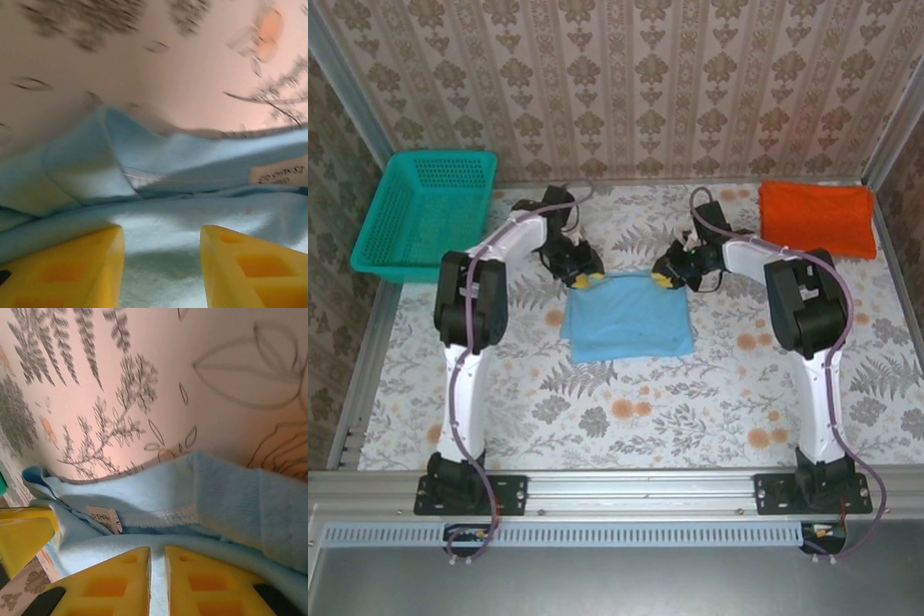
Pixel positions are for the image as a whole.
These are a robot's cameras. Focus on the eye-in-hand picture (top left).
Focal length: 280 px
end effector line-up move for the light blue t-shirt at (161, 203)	0 mm to the left, then 10 mm up
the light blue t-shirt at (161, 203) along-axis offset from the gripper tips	6 mm
